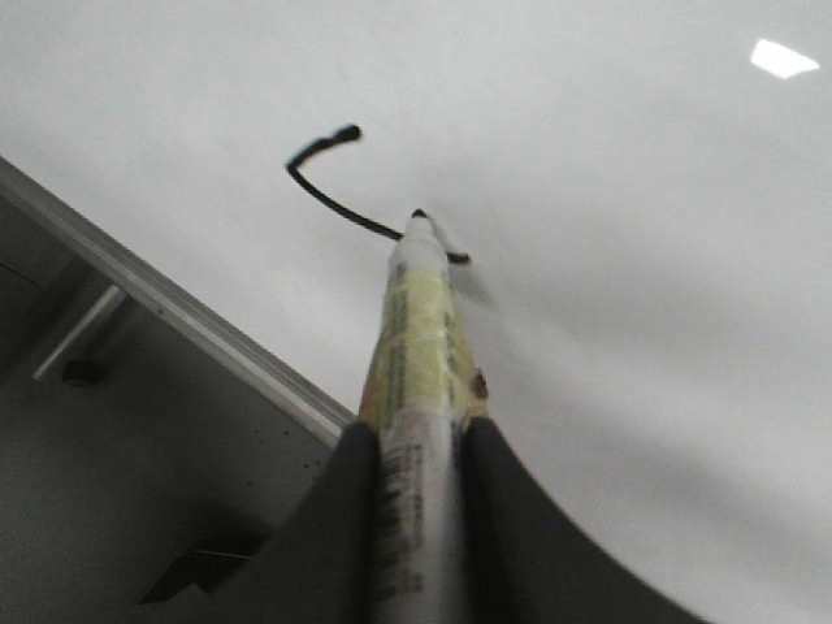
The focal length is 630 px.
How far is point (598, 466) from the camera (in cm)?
18.9
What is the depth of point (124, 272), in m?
0.279
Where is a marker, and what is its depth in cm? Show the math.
Position in the image: (423, 389)
Edge pixels: (359, 417), (473, 417)
Size in pixels = 473 - 359 = 114 px
True size ≈ 2.1 cm
Distance from the camera = focal length · true size / size in pixels = 630 · 2.1 / 114 = 11.6 cm
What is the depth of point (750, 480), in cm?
16.5
